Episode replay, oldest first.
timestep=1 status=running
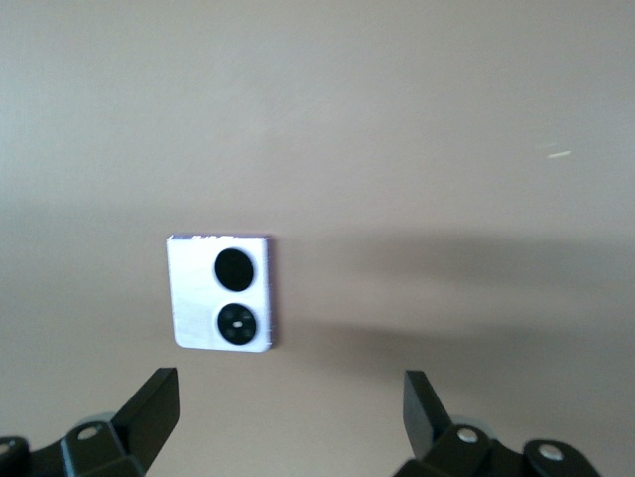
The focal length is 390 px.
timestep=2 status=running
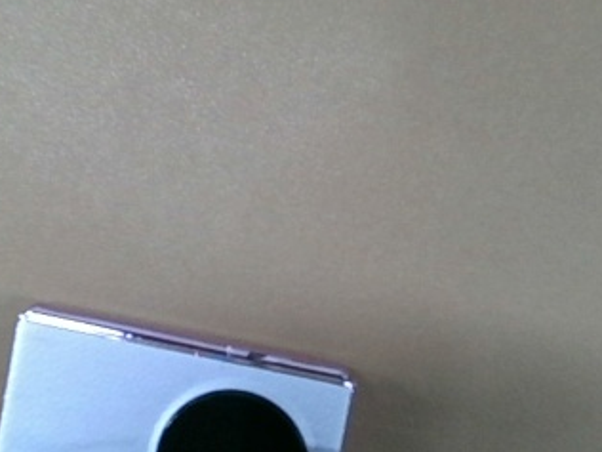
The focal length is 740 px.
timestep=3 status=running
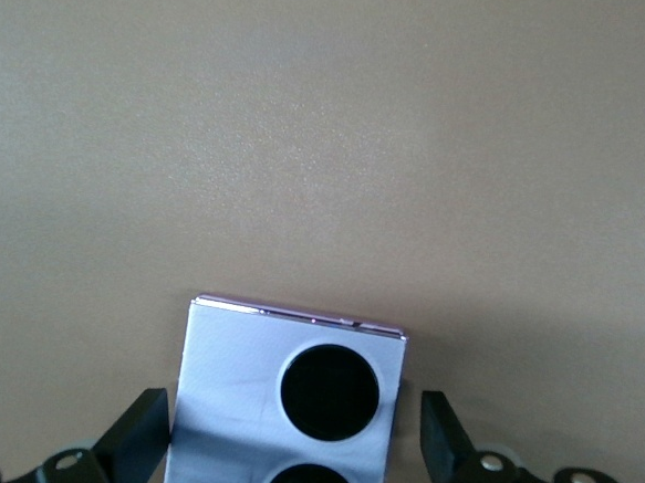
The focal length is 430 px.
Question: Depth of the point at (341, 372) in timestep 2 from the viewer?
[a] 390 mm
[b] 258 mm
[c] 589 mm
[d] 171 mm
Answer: d

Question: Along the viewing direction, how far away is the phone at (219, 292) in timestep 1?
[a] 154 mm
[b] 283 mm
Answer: b

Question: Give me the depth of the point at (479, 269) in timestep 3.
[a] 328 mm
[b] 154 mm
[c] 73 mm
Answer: b

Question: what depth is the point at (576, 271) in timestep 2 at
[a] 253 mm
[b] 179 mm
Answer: b

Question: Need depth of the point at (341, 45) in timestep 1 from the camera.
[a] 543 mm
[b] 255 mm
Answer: b

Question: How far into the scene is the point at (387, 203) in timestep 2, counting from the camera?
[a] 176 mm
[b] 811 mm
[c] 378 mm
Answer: a

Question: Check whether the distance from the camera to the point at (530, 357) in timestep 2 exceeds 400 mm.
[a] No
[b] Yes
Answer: a

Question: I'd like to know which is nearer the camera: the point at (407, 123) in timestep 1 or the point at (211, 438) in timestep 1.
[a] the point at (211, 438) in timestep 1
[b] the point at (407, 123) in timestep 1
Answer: b

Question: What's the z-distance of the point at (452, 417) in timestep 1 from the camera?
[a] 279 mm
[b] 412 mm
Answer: a

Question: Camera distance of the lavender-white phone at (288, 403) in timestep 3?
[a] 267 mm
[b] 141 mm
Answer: b

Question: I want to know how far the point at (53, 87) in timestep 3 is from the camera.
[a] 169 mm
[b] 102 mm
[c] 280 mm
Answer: a

